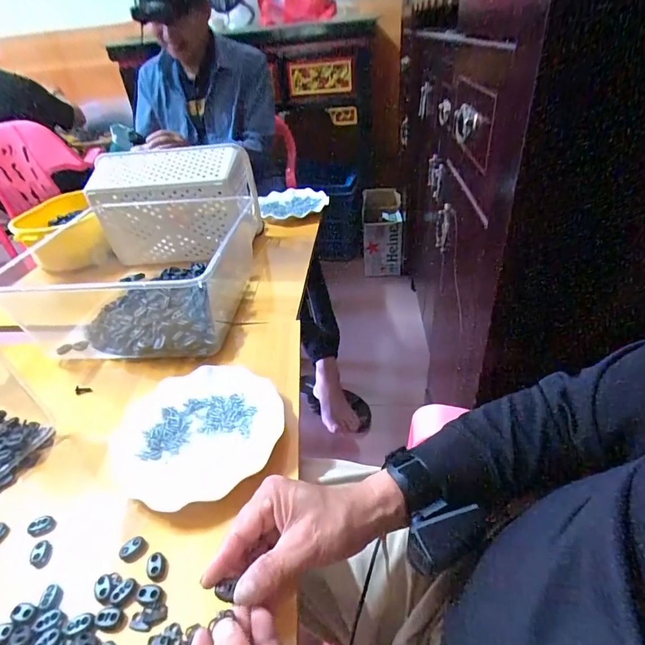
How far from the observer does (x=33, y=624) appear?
1.062ft

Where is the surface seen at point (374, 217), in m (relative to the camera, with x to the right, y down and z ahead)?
(0.215, -0.434, 1.669)

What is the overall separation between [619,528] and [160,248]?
80.7 cm

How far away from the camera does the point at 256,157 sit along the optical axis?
4.490ft

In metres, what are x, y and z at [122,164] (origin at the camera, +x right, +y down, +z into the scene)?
(-0.372, -0.295, 0.755)

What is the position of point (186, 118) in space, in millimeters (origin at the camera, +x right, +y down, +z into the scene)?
(-407, -612, 1215)

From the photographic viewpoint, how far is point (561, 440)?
0.355 meters

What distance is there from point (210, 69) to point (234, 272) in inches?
29.93

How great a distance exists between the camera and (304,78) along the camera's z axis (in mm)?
1443

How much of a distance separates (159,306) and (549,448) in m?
0.533

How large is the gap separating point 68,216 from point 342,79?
1.026 m

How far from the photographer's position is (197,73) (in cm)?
113.3

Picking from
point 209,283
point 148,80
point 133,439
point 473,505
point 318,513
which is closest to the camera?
point 318,513

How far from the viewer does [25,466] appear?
1.481 ft

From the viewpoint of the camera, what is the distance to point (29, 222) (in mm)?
850

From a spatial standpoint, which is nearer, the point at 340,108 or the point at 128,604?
the point at 128,604

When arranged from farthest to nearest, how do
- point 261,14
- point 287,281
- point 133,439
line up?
point 261,14 > point 287,281 > point 133,439

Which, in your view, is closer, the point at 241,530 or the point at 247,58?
the point at 241,530

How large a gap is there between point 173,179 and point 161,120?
661mm

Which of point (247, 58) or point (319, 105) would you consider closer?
point (247, 58)

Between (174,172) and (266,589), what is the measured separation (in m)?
0.677

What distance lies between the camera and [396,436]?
1066mm

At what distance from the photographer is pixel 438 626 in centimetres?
34.1
